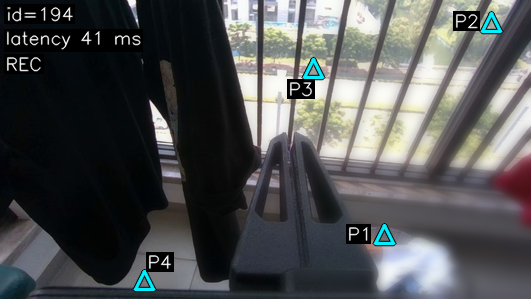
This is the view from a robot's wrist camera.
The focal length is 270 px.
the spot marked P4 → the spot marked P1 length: 97.6 centimetres
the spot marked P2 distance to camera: 83.1 centimetres
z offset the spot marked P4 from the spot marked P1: 16.3 centimetres
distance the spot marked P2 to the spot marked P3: 55.0 centimetres
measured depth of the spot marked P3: 97.5 centimetres
